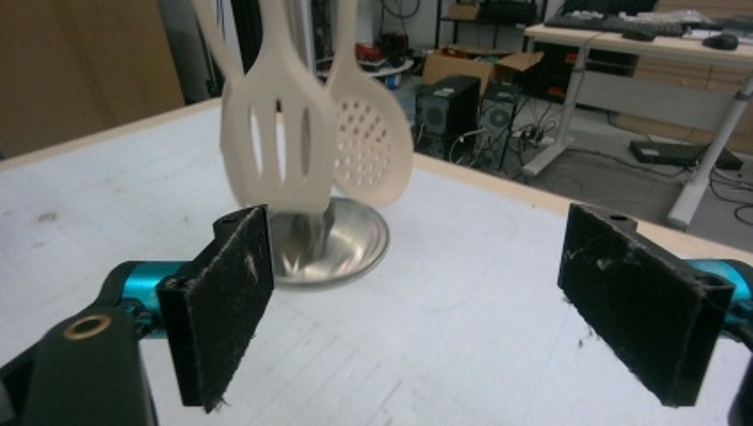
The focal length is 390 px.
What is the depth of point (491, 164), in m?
1.798
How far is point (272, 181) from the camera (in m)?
0.270
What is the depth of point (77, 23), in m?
1.529
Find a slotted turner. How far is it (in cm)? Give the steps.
Location: (277, 164)
Edge pixels: (223, 113), (326, 93)
Size in the image = √((326 − 223)² + (113 − 93)²) = 105 px
Real size ≈ 7.4 cm
Distance from the camera = focal length × real size ÷ size in the image = 390 × 7.4 ÷ 105 = 27.5 cm
